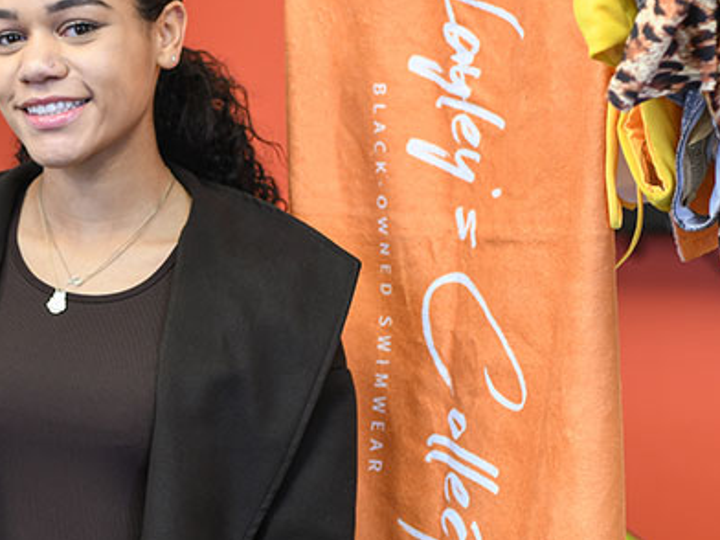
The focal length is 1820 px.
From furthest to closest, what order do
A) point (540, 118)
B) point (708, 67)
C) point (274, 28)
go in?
point (274, 28) → point (540, 118) → point (708, 67)

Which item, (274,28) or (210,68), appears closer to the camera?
(210,68)

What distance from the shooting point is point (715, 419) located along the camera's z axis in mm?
4373

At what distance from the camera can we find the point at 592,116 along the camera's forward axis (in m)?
1.79

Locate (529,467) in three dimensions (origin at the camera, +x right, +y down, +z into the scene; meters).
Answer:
(0.17, 0.20, 1.85)

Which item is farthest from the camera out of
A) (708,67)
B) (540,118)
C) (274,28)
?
(274,28)

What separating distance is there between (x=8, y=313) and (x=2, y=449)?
0.15 metres

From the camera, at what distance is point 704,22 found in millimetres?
1539

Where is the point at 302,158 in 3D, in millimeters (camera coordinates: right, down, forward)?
(-64, -123, 2013)

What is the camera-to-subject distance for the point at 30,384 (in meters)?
1.79

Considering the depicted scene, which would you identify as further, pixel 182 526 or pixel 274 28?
pixel 274 28

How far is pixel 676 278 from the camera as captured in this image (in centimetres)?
438

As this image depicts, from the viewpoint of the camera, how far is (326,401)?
1.83 meters

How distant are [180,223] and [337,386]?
0.25 m

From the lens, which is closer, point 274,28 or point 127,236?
point 127,236

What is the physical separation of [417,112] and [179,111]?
266mm

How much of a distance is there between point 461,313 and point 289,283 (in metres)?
0.19

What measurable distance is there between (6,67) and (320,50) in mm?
365

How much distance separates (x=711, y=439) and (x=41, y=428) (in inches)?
112

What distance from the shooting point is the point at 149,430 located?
177 centimetres

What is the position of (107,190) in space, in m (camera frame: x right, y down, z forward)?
(-0.26, -0.08, 1.87)

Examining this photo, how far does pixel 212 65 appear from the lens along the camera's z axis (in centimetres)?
205

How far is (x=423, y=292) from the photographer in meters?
1.93
